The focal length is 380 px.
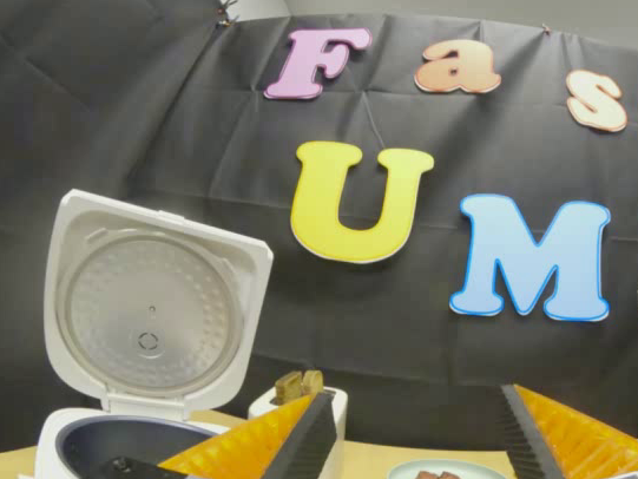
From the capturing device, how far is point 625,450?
0.06m

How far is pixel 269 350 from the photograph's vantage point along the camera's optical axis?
889mm

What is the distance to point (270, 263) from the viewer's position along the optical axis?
0.44 m

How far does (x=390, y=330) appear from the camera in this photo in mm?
827

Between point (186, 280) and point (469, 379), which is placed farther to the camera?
point (469, 379)

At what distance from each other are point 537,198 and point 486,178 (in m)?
0.14

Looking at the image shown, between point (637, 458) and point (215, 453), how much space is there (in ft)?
0.41

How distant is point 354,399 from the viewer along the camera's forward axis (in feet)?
2.67

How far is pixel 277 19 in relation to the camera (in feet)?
4.05

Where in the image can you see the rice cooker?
(127, 438)

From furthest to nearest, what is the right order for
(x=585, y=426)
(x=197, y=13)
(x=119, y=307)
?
(x=197, y=13)
(x=119, y=307)
(x=585, y=426)

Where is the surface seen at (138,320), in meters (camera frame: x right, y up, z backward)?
(-0.203, -0.098, -0.374)

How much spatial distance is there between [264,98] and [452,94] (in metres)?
0.57

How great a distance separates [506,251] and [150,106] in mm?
1131

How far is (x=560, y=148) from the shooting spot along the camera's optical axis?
2.613ft

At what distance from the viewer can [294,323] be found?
0.89m

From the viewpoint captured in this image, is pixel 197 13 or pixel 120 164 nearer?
pixel 120 164

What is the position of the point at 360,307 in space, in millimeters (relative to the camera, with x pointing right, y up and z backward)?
(92, -180, -863)
